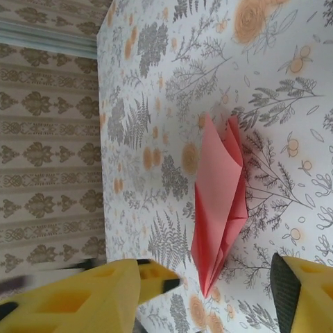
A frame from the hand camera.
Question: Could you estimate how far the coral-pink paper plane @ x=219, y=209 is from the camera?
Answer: It's roughly 27.1cm from the lens.

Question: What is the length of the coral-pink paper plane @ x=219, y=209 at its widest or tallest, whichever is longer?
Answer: 17.4cm end to end.

